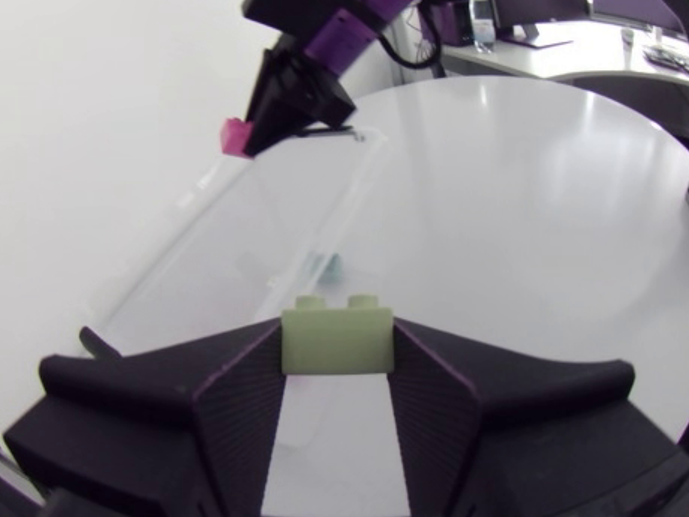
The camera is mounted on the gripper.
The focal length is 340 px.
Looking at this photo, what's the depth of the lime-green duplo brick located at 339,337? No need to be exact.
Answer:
10 cm
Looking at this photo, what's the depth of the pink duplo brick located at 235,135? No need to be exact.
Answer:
26 cm
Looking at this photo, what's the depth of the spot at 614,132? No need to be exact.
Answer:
50 cm
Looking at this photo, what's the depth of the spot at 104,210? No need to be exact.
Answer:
45 cm
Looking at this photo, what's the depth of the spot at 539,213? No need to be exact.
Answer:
41 cm
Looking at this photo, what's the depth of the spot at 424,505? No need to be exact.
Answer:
6 cm
